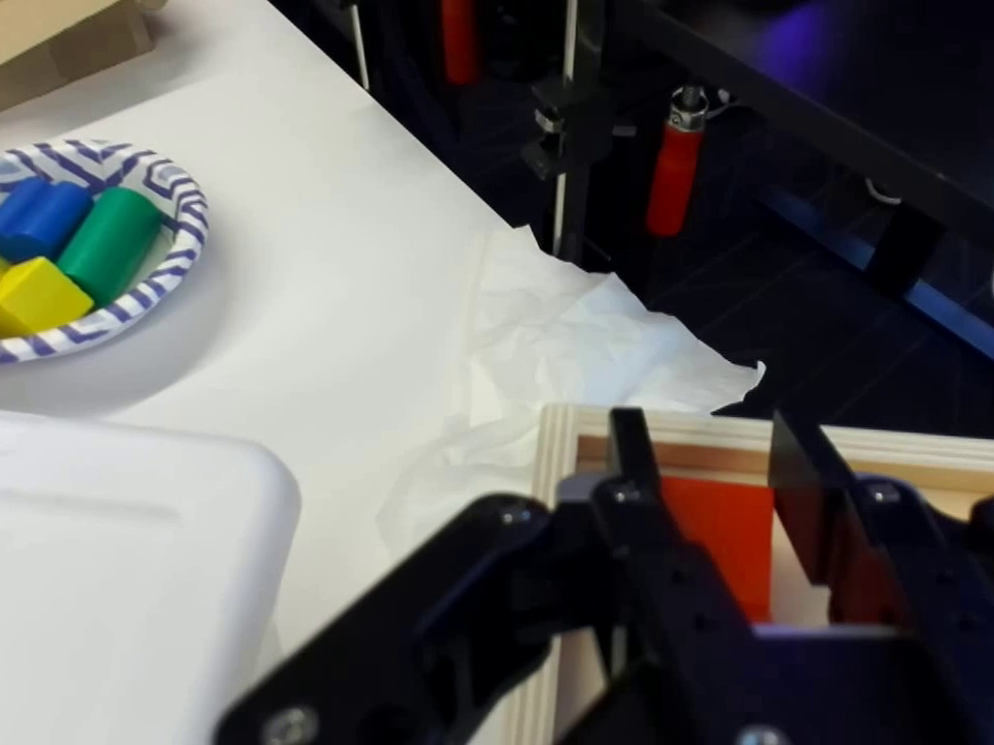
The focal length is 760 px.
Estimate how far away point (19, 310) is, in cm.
33.4
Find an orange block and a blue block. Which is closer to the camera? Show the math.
Orange block: at (722, 513), depth ≈ 15.7 cm
Blue block: at (31, 224), depth ≈ 36.3 cm
Comparison: 15.7 < 36.3
Answer: orange block
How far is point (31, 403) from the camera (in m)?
0.35
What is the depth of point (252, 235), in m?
0.42
